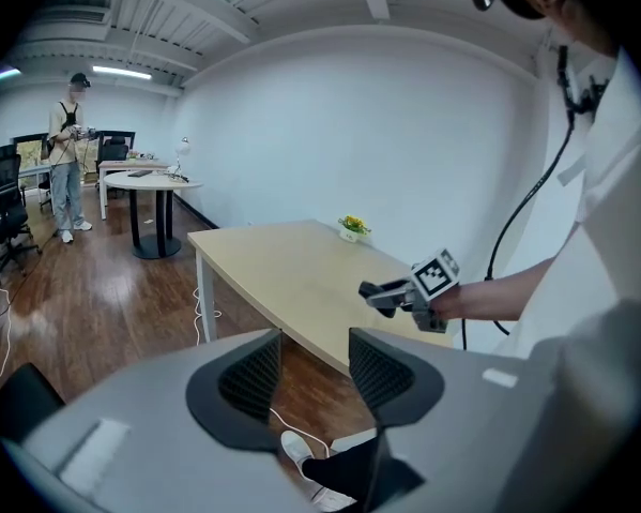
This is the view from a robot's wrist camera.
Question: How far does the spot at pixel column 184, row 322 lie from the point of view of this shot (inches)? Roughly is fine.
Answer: Maybe 35 inches.

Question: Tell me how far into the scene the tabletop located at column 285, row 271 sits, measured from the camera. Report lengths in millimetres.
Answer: 532 millimetres from the camera.

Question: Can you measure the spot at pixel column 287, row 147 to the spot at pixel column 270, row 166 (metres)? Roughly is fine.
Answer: Roughly 0.26 metres.

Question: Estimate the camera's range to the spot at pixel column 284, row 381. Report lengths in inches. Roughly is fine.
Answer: The camera is 33 inches from the spot at pixel column 284, row 381.

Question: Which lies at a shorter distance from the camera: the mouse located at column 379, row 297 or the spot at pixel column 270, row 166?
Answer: The mouse located at column 379, row 297.

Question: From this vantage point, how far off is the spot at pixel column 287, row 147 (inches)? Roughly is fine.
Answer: 51 inches or so.

